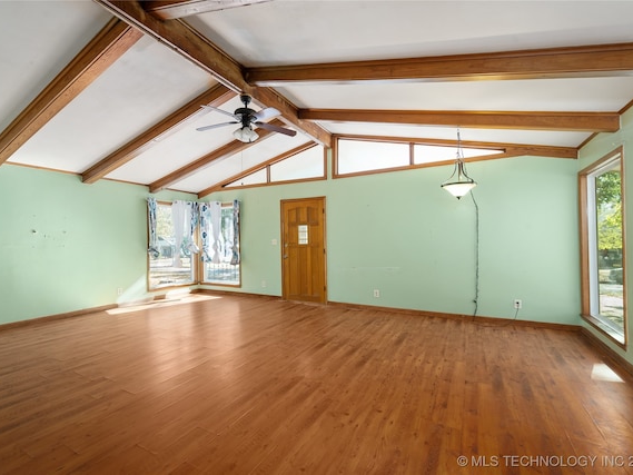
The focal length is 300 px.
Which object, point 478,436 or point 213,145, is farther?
point 213,145

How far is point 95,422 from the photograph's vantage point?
6.57ft

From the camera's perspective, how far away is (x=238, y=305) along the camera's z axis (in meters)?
5.64

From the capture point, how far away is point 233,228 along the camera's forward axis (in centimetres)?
662

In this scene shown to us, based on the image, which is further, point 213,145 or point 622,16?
point 213,145

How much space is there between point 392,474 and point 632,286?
285 centimetres

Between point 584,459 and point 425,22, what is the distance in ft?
9.38

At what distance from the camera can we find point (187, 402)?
2255 millimetres

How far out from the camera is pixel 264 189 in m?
6.33

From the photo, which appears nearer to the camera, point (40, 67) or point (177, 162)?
point (40, 67)

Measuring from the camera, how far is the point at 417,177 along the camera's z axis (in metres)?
4.90

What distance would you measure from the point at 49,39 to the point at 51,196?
311 cm

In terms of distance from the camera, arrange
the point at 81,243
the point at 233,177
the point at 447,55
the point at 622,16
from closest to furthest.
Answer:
the point at 622,16 < the point at 447,55 < the point at 81,243 < the point at 233,177

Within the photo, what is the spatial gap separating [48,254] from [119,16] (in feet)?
13.8

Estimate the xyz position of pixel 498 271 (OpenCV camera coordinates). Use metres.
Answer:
(2.63, 0.50, 4.42)

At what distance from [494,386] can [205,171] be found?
228 inches

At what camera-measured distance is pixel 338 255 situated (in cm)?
557

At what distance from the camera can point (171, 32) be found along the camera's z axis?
236cm

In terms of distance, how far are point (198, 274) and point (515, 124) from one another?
21.9 feet

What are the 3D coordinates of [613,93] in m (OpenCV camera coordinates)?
(2.54, -1.23, 2.66)

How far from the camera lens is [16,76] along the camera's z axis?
9.02 ft

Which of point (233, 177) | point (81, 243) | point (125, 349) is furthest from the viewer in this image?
point (233, 177)

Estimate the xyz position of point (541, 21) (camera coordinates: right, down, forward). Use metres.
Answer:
(1.42, -1.37, 1.95)
